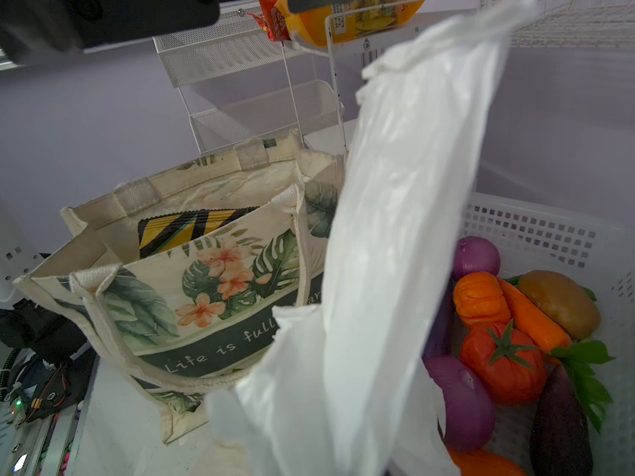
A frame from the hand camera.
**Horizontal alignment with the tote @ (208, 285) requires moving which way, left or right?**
Left.

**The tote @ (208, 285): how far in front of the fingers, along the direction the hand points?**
About 134 mm.

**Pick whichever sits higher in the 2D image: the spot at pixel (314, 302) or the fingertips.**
The spot at pixel (314, 302).

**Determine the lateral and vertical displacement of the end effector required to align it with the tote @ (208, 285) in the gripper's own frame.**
101 mm to the left, 75 mm down.

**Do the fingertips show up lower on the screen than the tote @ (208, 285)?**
Yes.

